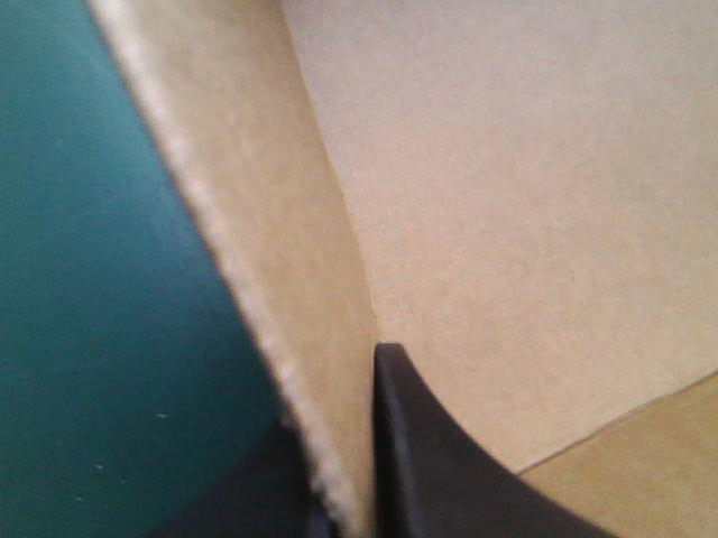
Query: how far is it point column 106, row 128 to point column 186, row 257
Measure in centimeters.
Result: 6.3 cm
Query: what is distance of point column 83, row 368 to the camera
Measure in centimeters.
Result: 22.1 cm
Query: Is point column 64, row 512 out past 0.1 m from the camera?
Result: Yes
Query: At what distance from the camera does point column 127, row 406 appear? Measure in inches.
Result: 8.7 in
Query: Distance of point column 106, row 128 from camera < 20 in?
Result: Yes
